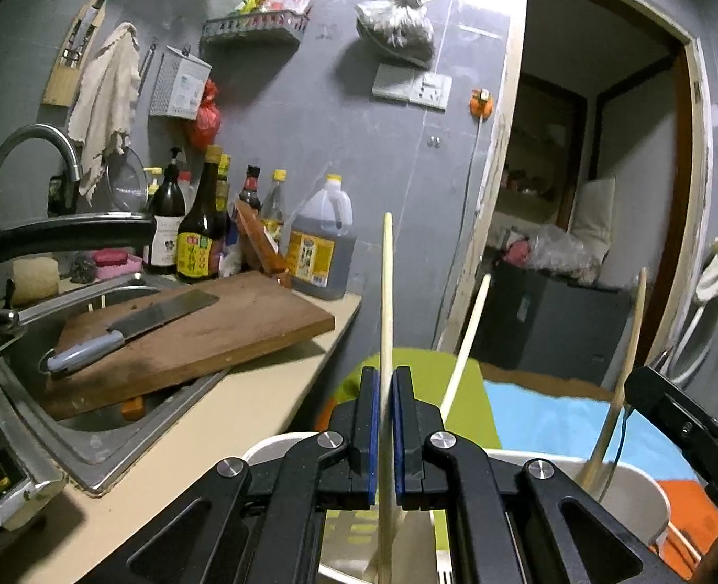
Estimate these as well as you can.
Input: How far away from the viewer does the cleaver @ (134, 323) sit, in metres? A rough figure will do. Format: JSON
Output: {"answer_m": 0.34}
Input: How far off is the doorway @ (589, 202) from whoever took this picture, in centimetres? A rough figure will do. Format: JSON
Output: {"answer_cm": 138}
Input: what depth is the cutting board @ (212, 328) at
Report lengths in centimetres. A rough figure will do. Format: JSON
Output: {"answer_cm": 36}
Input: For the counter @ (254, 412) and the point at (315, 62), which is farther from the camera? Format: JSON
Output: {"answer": "point at (315, 62)"}
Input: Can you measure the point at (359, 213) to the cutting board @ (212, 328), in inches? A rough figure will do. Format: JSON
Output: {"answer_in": 17}
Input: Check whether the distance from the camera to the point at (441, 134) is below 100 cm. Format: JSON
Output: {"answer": true}
